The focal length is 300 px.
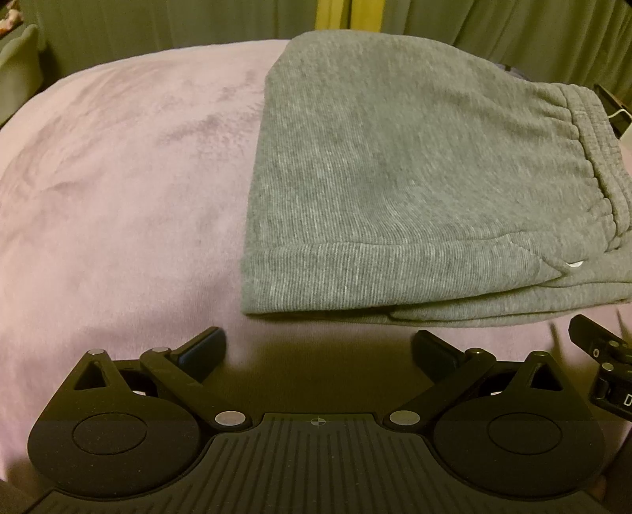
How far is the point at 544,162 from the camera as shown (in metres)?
0.172

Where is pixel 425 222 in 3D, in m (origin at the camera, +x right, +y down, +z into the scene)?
(0.052, -0.021, 0.135)

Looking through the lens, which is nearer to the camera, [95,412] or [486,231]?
[95,412]

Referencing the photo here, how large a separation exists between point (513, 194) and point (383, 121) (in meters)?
0.094

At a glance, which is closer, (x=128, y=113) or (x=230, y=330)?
(x=230, y=330)

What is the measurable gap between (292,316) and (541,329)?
0.157 metres

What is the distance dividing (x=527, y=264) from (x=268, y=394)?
15.0 cm

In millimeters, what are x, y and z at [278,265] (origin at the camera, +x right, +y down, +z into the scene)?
(-15, 0, 121)

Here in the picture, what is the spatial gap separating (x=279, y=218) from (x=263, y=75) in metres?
0.241

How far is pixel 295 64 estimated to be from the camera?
14.3 cm

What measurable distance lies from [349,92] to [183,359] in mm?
156

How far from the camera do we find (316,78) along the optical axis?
144 mm

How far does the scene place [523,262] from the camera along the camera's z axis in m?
0.131

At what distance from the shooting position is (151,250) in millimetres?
166

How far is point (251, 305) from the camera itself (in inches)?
4.95

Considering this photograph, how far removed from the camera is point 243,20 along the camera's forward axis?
771mm

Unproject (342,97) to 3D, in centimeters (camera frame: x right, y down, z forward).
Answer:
(1.5, -9.1, 14.4)

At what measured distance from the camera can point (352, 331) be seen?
0.148 m

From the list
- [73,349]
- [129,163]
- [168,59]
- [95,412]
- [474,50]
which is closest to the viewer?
[95,412]

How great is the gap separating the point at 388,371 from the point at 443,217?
0.267ft

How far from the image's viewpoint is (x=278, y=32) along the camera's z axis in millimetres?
828

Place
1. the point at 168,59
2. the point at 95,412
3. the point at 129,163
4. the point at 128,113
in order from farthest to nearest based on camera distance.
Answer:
the point at 168,59, the point at 128,113, the point at 129,163, the point at 95,412
